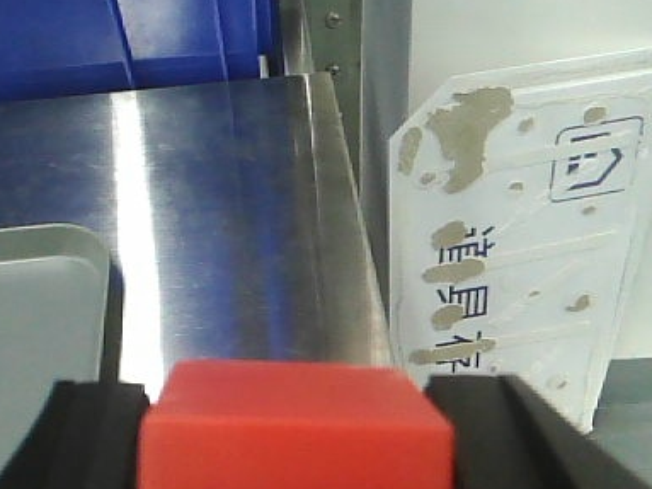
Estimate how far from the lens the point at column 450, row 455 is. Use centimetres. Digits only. 8.7
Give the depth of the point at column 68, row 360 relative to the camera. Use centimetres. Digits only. 38.8
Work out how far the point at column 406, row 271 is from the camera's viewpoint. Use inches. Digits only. 41.1
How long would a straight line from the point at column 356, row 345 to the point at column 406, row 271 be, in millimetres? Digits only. 664
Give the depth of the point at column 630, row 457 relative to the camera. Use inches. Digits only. 52.2
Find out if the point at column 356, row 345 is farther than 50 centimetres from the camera No.
